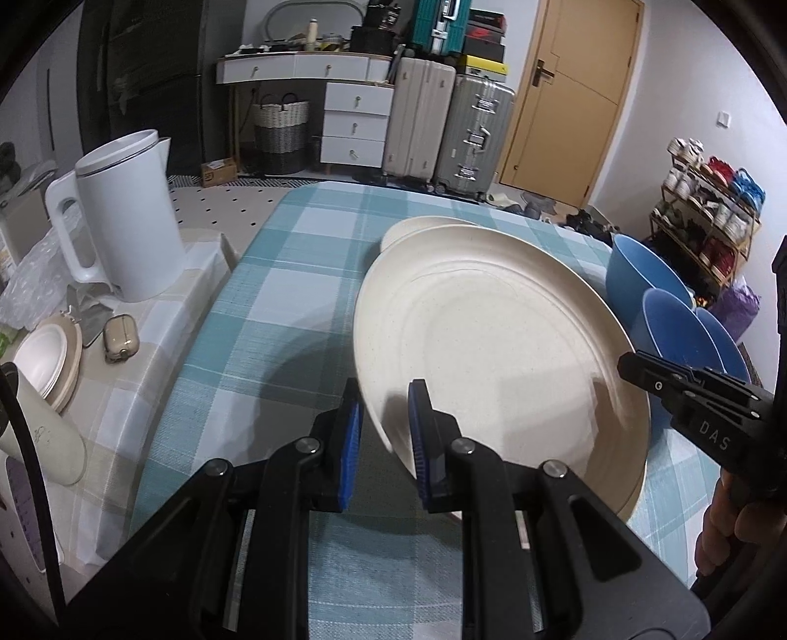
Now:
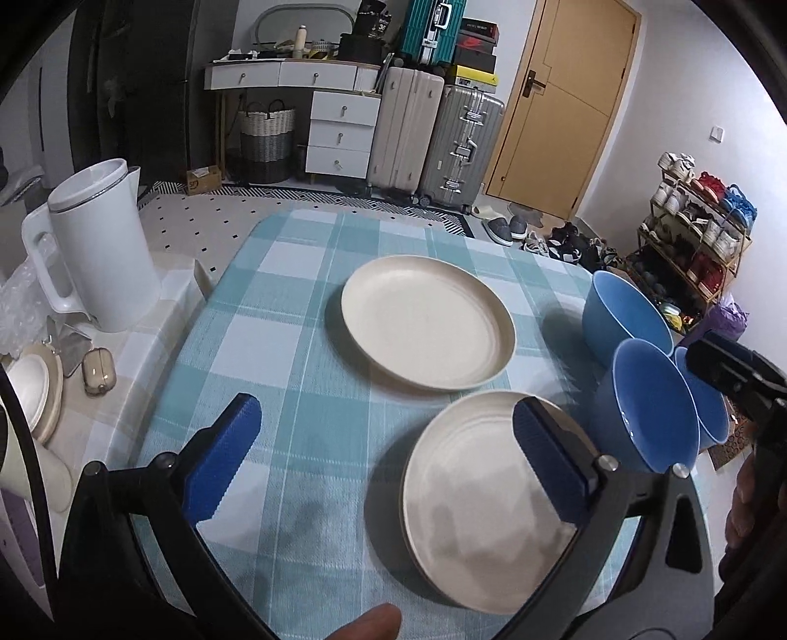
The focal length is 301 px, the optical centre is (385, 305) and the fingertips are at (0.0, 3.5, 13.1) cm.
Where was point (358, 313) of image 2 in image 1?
[396, 263]
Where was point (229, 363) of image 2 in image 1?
[267, 311]
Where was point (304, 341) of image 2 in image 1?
[344, 290]
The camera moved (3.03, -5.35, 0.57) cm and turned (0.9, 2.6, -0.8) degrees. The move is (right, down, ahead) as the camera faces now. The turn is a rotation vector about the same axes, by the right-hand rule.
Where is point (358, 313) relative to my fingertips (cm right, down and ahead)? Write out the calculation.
Match in image 1: (396, 263)
Lens distortion: small
Corrected for the turn = (396, 263) rotated by (-0.9, -2.6, 0.8) degrees = (383, 268)
Shift in y = 268 - 313 = -45 px
Pixels from centre = 268 - 305 = -37 px
Depth = (focal length * move down - pixels from centre * move ahead) / shift = (301 * (-5.35) - (-37) * 0.57) / (-45) = (-1610.35 - (-21.09)) / (-45) = -1589.26 / (-45) = 35.3 cm
Right of the camera = (x - centre x) * depth / focal length = (358 - 385) * 35.3 / 301 = -3.2 cm
Down from the camera = (y - centre y) * depth / focal length = (313 - 305) * 35.3 / 301 = 0.9 cm
Offset = (right, down, depth) - fingertips = (-3.2, 0.9, 35.3) - (0.0, 3.5, 13.1) = (-3.2, -2.6, 22.2) cm
Would closing now pinch that exact spot? no
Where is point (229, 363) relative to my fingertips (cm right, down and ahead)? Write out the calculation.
Match in image 1: (267, 311)
Lens distortion: too large to triangulate
Depth: about 28.6 cm
Right of the camera: about -16.7 cm
Down from the camera: about 6.2 cm
Offset = (right, down, depth) - fingertips = (-16.7, 6.2, 28.6) - (0.0, 3.5, 13.1) = (-16.7, 2.7, 15.5) cm
Would closing now pinch that exact spot? no
